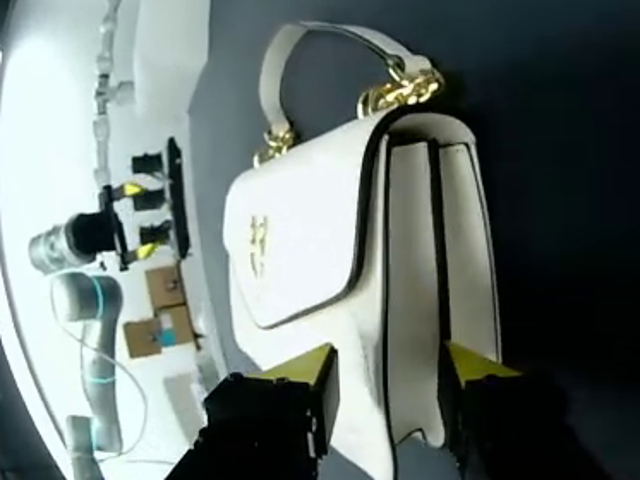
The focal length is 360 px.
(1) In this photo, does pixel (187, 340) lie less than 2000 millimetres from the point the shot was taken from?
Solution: No.
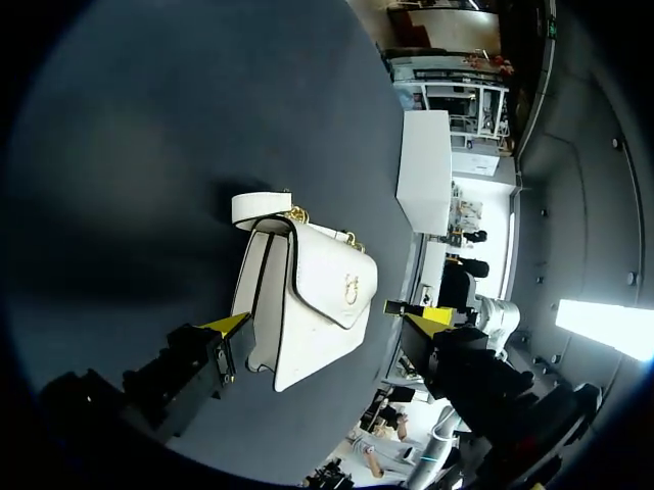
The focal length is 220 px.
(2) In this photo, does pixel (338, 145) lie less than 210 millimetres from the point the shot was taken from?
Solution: No.
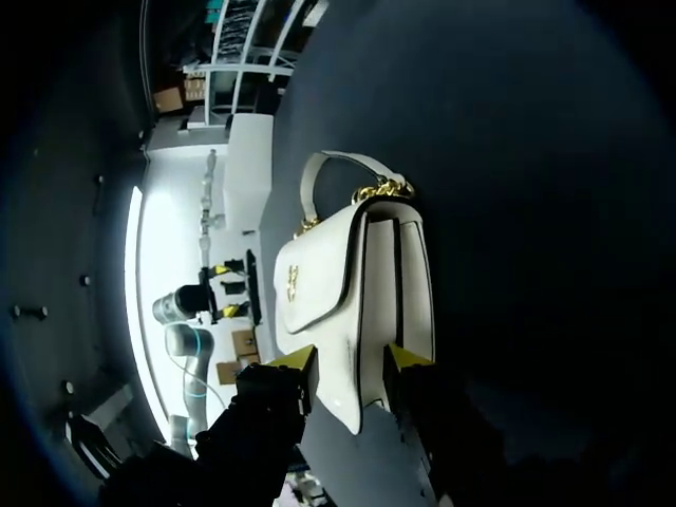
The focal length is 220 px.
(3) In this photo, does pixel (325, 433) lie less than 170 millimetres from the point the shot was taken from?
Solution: No.
